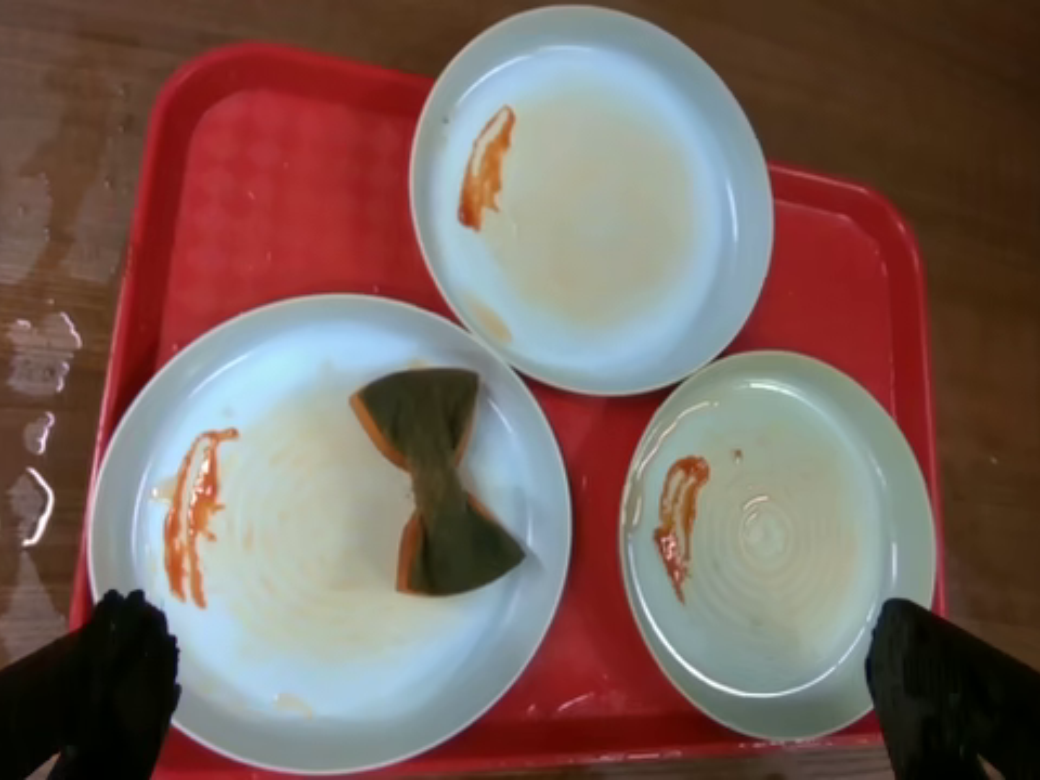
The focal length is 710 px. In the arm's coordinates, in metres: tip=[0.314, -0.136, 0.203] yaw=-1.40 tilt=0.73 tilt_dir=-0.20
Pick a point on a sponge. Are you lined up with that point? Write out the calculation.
Sponge: at (430, 482)
Going straight down, the gripper lands at: (359, 572)
Gap right in the picture ≈ 0.024 m
Gap up in the picture ≈ 0.037 m
Picture right, in the arm's axes = (cos(yaw), sin(yaw)) = (cos(-1.40), sin(-1.40)) = (0.170, -0.985)
Picture up, in the arm's axes = (-sin(yaw), cos(yaw)) = (0.985, 0.170)
Move = gap right × picture right + gap up × picture up = 0.024 × (0.170, -0.985) + 0.037 × (0.985, 0.170) = (0.041, -0.017) m
New position = tip + move = (0.314, -0.136) + (0.041, -0.017) = (0.355, -0.153) m
Distance to move = √(0.041² + (-0.017)²) = 0.044 m
Lined up (within 0.02 m)? 0.044 ≥ 0.02, so no
